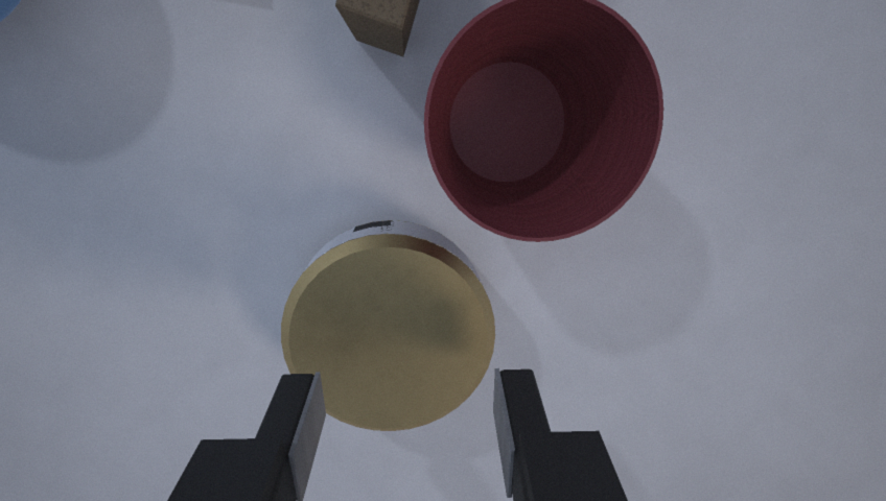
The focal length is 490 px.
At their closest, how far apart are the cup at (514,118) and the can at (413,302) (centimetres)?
2.1 cm
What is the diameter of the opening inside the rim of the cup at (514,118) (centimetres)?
7.1 cm
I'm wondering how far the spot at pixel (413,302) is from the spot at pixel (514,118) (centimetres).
8.7 cm
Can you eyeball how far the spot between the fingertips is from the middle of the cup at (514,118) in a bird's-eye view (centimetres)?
10.0 cm
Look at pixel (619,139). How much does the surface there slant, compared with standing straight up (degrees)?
10 deg
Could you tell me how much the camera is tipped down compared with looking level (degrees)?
75 deg
